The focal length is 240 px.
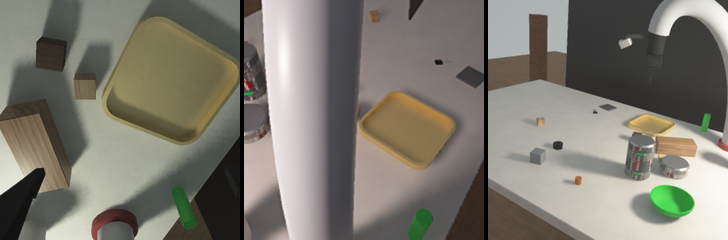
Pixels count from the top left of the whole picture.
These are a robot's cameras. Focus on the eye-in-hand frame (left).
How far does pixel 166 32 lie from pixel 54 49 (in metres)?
0.138

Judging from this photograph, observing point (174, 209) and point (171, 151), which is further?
point (174, 209)

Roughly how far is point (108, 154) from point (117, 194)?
0.305ft

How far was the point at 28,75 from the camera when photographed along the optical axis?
319 mm

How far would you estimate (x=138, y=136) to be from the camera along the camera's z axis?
381mm

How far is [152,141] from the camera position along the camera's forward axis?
15.29 inches

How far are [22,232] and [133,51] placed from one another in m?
0.359

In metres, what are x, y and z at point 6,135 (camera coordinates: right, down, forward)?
(-0.142, 0.019, 0.311)

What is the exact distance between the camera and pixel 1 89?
0.325 m

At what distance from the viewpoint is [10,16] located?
0.284m

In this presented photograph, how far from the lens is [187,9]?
294 millimetres

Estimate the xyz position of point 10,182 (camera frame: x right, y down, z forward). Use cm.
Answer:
(-17.9, 10.3, 40.5)

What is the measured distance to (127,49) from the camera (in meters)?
0.296

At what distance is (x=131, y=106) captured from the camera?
0.351 m

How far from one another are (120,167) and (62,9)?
253mm
